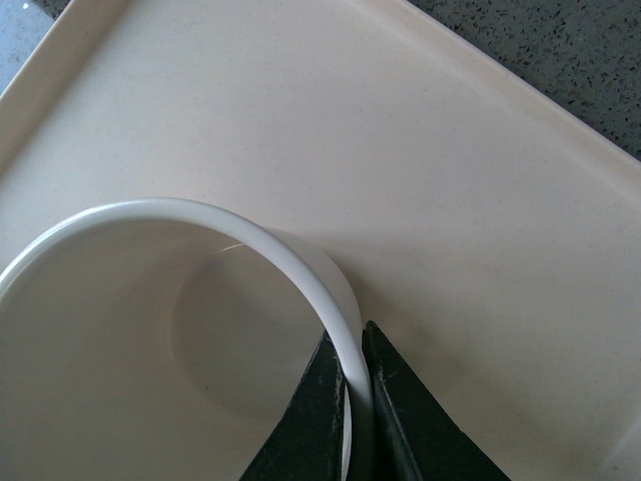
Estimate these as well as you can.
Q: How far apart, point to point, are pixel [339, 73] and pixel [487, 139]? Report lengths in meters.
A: 0.071m
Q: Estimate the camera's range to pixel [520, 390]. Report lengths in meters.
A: 0.162m
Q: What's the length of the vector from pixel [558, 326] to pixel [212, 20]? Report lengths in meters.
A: 0.202m
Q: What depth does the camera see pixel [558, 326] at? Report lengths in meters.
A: 0.163m
